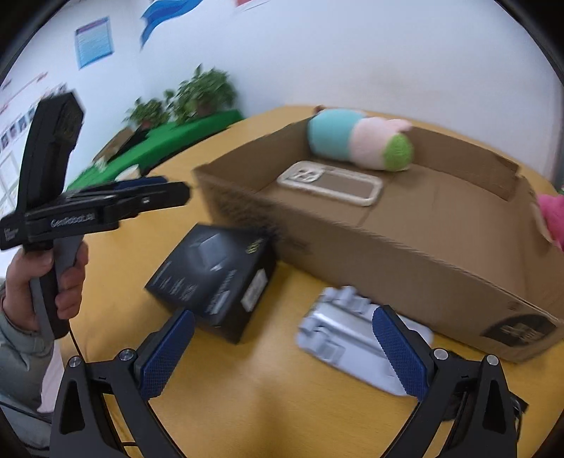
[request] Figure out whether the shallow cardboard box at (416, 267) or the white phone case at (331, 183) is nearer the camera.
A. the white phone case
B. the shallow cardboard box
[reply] B.
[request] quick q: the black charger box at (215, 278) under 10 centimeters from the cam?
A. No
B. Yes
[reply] A.
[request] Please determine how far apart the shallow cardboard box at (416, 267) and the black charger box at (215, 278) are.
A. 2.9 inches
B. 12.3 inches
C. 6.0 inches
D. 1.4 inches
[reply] C.
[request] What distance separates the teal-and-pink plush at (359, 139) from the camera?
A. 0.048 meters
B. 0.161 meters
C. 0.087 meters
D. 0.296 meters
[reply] D.
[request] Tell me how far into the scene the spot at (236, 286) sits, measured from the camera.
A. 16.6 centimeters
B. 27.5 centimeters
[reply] A.
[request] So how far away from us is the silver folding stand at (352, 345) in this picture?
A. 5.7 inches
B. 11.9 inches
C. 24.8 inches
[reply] A.
